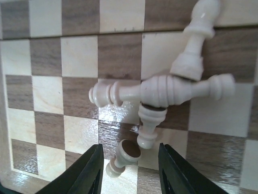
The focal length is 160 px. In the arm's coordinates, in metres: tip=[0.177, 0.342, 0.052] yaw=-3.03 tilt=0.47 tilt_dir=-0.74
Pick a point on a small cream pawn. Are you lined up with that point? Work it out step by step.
Small cream pawn: pixel (123, 155)
Going straight down, the gripper lands at: (131, 153)
Error right in the picture ≈ -0.005 m
Error up in the picture ≈ -0.001 m
Picture right, in the arm's axes = (cos(yaw), sin(yaw)) = (cos(-3.03), sin(-3.03)) = (-0.994, -0.111)
Picture up, in the arm's axes = (-sin(yaw), cos(yaw)) = (0.111, -0.994)
Move = error right × picture right + error up × picture up = -0.005 × (-0.994, -0.111) + (-0.001) × (0.111, -0.994) = (0.005, 0.002) m
New position = tip + move = (0.177, 0.342) + (0.005, 0.002) = (0.182, 0.344) m
Distance to move = √(0.005² + 0.002²) = 0.005 m
Lined up (within 0.02 m)? 0.005 < 0.02, so yes
